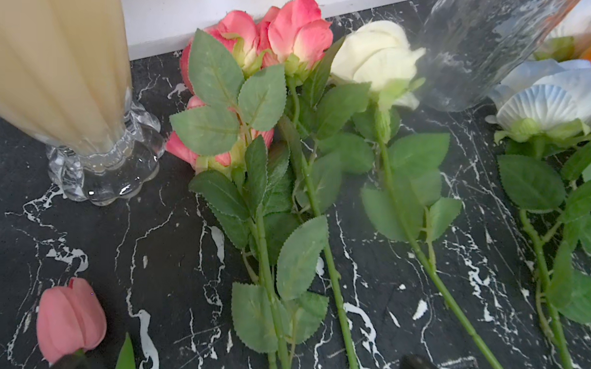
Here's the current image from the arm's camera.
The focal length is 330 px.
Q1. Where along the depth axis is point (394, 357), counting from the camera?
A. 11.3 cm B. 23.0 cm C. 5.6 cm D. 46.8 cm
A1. B

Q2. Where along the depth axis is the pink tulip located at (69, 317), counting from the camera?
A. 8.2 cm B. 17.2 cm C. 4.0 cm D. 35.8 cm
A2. B

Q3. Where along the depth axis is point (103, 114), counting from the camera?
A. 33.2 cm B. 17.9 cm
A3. B

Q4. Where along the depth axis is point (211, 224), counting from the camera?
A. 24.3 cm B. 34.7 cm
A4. A

